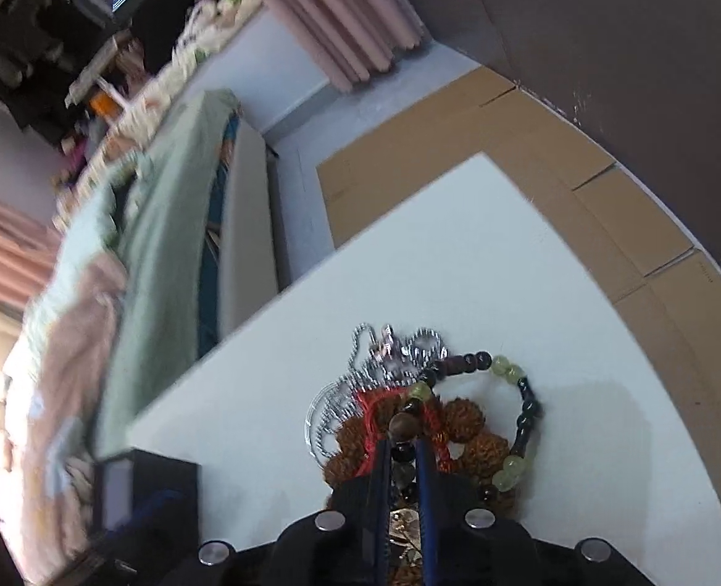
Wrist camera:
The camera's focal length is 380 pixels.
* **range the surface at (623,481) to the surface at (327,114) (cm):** 168.1
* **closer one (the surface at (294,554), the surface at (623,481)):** surface at (294,554)
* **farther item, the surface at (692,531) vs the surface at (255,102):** surface at (255,102)
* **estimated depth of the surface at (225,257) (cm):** 79.3
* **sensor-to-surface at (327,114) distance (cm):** 152.9
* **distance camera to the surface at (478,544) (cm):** 6.5
